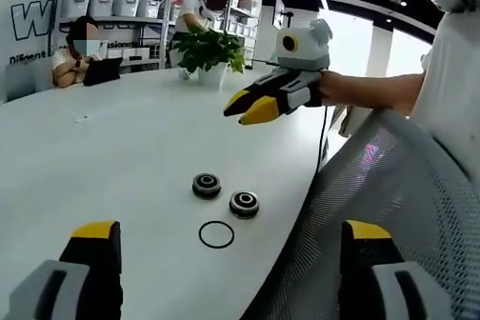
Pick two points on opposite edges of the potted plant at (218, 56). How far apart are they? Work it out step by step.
Actual size ≈ 31.7 cm
Endpoints: (178, 65), (241, 51)
Size in pixels = √((241 − 178)² + (65 − 51)²) = 65 px
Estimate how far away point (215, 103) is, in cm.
73.4
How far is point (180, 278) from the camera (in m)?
0.167
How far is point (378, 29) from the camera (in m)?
4.164
